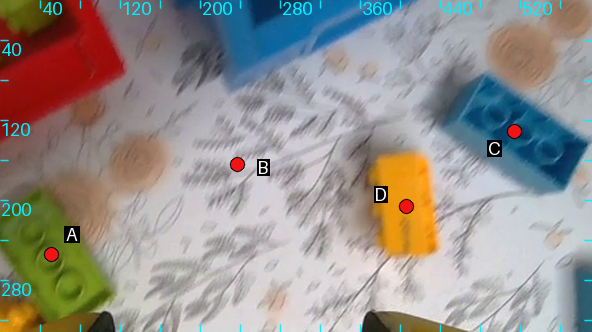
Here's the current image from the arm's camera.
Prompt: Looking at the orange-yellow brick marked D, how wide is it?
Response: 31 mm

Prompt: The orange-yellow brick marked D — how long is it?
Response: 48 mm

